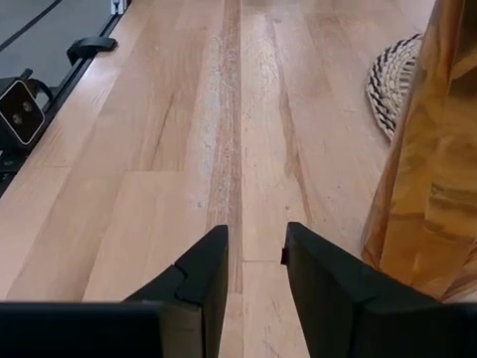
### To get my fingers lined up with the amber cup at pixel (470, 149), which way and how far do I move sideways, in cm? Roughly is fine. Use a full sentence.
The TCP must translate sideways to align with the amber cup at pixel (470, 149), by 8 centimetres to the right.

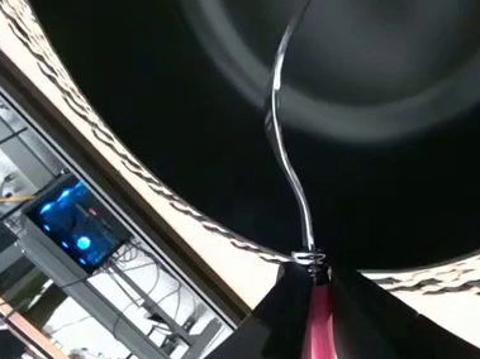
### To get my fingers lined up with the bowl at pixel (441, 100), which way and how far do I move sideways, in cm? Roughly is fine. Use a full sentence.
The TCP must translate sideways to align with the bowl at pixel (441, 100), by 4 centimetres to the right.

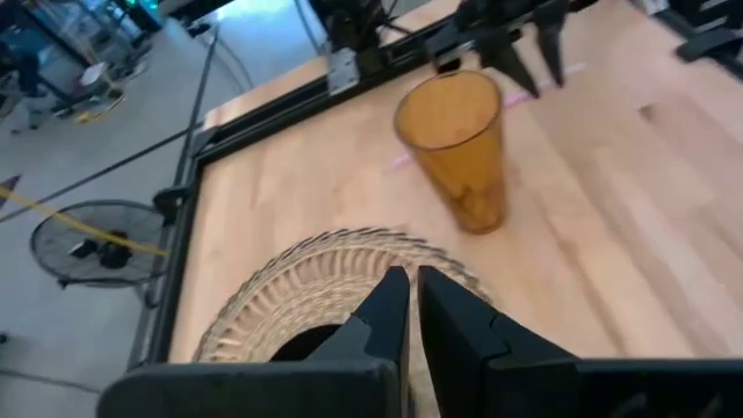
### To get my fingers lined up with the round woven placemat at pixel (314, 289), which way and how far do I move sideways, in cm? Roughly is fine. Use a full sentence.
The TCP must translate sideways to align with the round woven placemat at pixel (314, 289), by 8 centimetres to the left.

